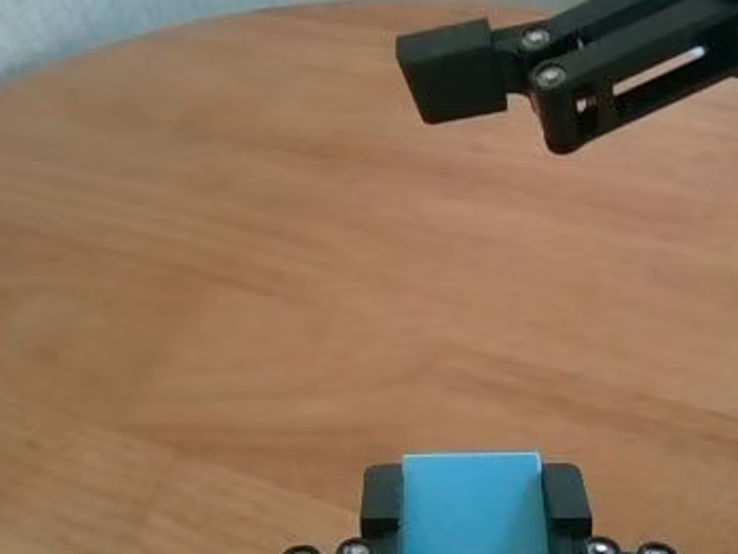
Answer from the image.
[request] What distance separates point (x=121, y=108) from the camera? I need it in centimeters.
[reply] 45.2 centimetres
[request] distance from camera to the held block located at (x=474, y=540)? I need it in centimeters.
[reply] 15.5 centimetres
[request] Let me know whether point (x=58, y=123) is farther from the camera than 69 centimetres. (Y/N)
[reply] N
[request] depth of point (x=235, y=231)
I need it in centimeters.
[reply] 37.6 centimetres
[request] How far back from the lens is point (x=284, y=159)? I need it in centimeters.
[reply] 40.5 centimetres
[request] Order point (x=168, y=426) and point (x=246, y=87) by distance to the camera: which is closest?
[reply] point (x=168, y=426)
[request] Estimate how far from the lens point (x=622, y=457) is. I need it in centimeters.
[reply] 27.6 centimetres
